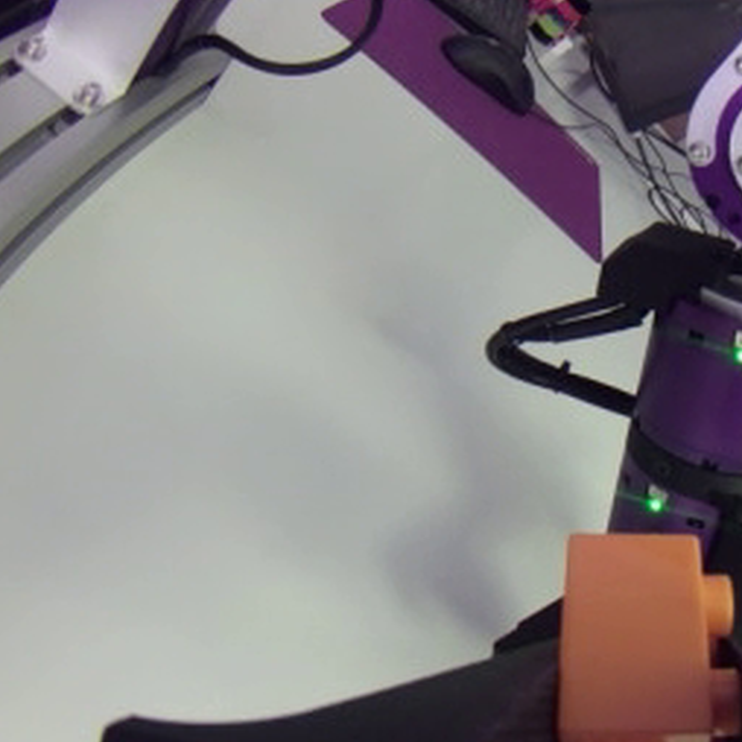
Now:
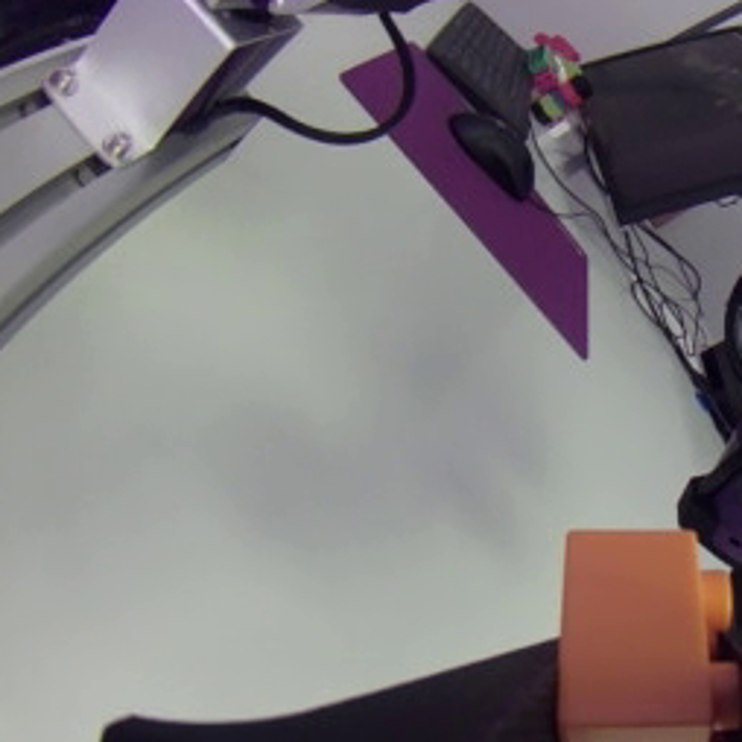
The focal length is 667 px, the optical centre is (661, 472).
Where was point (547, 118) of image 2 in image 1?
[548, 37]
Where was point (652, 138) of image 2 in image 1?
[656, 47]
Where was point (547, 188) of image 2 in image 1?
[551, 102]
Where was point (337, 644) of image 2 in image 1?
[341, 552]
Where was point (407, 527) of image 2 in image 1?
[413, 434]
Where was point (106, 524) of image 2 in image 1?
[99, 452]
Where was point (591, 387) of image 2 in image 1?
hidden
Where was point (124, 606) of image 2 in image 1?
[118, 529]
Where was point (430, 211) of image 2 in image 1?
[427, 132]
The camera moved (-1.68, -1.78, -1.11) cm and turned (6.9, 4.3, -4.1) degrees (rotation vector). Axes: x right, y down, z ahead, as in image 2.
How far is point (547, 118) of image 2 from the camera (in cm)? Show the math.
In image 1: (548, 37)
Lens distortion: too large to triangulate
Estimated depth ≈ 89.7 cm
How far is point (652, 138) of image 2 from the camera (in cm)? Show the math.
In image 1: (656, 47)
Lens distortion: too large to triangulate
Estimated depth ≈ 84.5 cm
